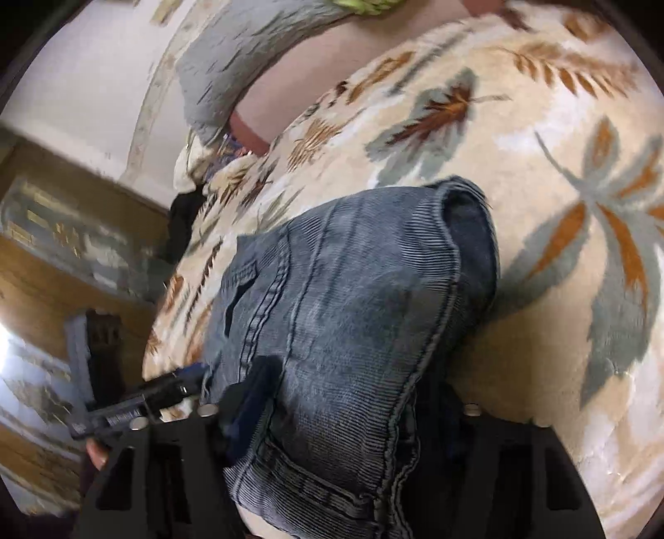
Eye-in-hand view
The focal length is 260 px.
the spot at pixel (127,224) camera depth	103.6cm
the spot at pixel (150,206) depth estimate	113.2cm
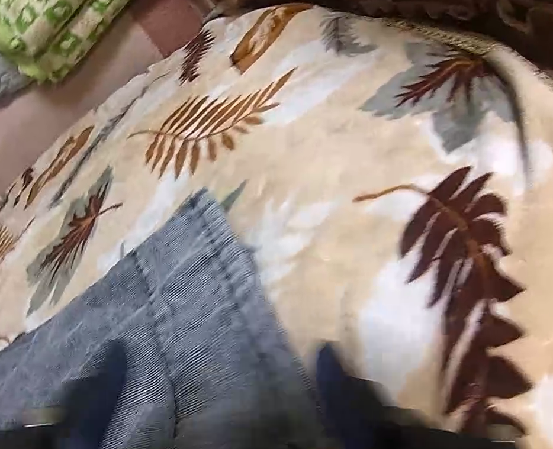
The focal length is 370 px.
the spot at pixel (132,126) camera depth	42.3cm
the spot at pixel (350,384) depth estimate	9.0cm
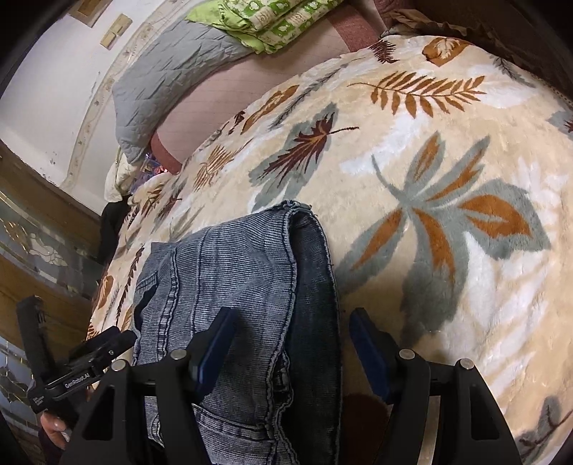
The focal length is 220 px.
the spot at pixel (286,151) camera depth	26.2cm
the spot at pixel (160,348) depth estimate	13.5cm
